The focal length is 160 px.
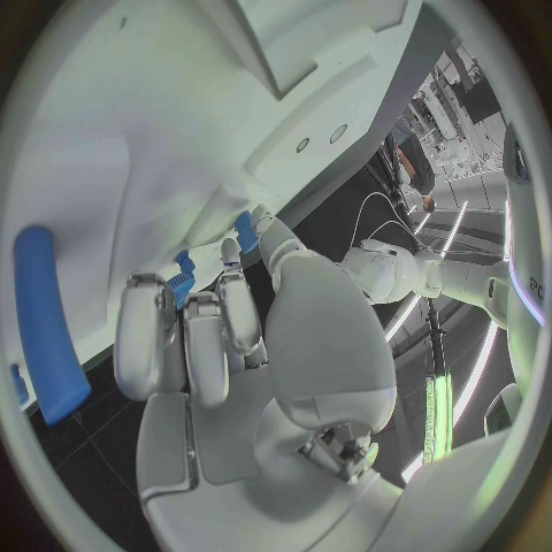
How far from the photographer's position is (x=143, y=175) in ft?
0.15

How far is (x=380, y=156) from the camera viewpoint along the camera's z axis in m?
0.51

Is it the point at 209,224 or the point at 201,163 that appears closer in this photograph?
the point at 201,163

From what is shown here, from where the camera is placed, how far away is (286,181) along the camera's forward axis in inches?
5.79

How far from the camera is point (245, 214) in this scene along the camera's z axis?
140 mm

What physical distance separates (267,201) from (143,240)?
13.4cm

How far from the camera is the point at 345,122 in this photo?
0.10 metres

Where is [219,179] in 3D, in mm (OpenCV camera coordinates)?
(-34, -50, 90)

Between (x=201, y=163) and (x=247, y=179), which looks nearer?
(x=201, y=163)

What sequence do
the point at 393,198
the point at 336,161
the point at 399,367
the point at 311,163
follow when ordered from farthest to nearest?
the point at 399,367, the point at 393,198, the point at 336,161, the point at 311,163

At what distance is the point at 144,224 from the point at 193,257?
0.09 meters

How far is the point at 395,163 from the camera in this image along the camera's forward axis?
44.2 cm

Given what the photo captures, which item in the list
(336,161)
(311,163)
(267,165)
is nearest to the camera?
(267,165)

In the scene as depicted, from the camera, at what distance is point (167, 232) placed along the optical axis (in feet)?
0.29

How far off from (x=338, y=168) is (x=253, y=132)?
276mm

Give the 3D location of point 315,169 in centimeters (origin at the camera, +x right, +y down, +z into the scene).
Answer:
(5.7, -11.0, 17.7)

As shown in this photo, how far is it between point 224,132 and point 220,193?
0.131ft

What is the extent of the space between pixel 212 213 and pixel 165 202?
39 mm

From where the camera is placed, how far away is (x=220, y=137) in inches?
2.43

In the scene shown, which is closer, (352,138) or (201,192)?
(201,192)

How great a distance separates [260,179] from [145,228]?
8.4 centimetres

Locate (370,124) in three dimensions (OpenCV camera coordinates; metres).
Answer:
(0.152, -0.186, 0.164)

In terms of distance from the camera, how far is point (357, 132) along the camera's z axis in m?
0.15
